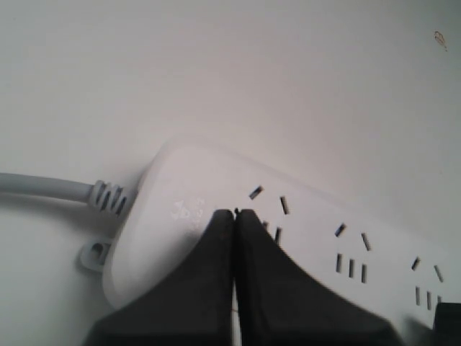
Query: Please state the horizontal and vertical adjustment that aligns the gripper's axis with the power strip. [centimetres] Positive means right and up.
Result: 6.8, -3.3
Query: How far does the arm still need to advance before the fingertips are even with the power strip, in centimetres?
Result: 3.4
